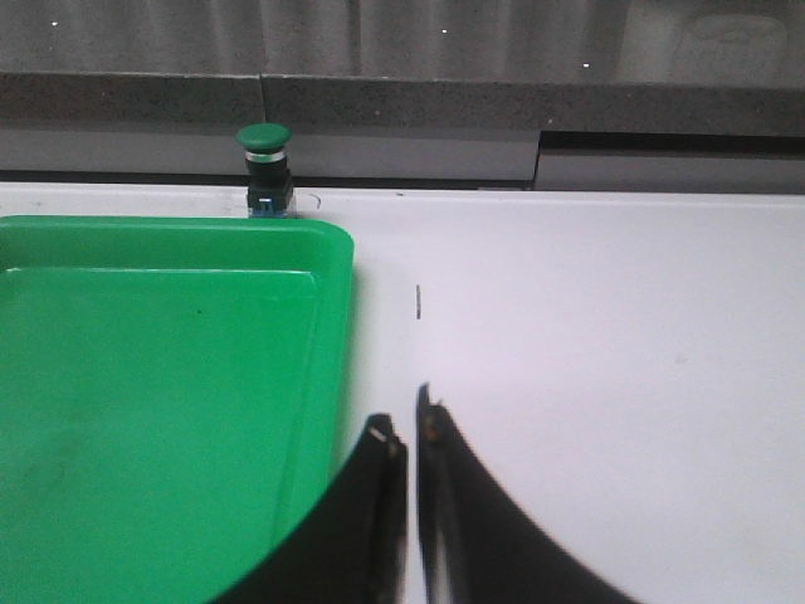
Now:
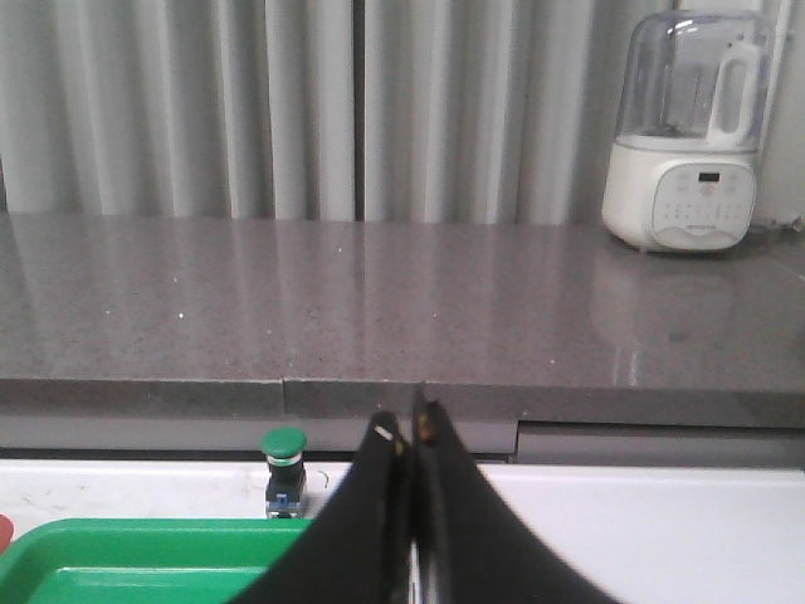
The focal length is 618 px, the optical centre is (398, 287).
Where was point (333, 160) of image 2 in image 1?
out of view
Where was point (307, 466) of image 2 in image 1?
[296, 190]
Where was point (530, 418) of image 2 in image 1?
[556, 128]
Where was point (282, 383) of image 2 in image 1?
[260, 79]
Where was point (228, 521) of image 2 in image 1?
[201, 219]
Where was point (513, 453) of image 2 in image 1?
[532, 180]
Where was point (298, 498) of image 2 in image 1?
[285, 207]
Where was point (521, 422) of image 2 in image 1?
[544, 133]
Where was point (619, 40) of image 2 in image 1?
out of view
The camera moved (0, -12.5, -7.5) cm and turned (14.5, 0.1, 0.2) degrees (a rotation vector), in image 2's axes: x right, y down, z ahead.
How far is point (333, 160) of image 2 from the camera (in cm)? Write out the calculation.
In image 1: out of view, so can't triangulate
Depth by eye ≈ 110.8 cm
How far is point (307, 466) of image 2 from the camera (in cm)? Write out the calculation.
In image 1: (296, 190)
Lens distortion: small
Corrected for the turn = (296, 190) rotated by (-14.5, -0.1, -0.2) degrees = (296, 348)
Parallax in y = 348 - 466 = -118 px
Pixels from centre = 348 - 287 = 61 px
Depth = (focal length × move down - pixels from centre × move ahead) / parallax = (618 × (-12.5) - 61 × (-7.5)) / (-118) = (-7725 - (-457.5)) / (-118) = -7267.5 / (-118) = 61.6 cm
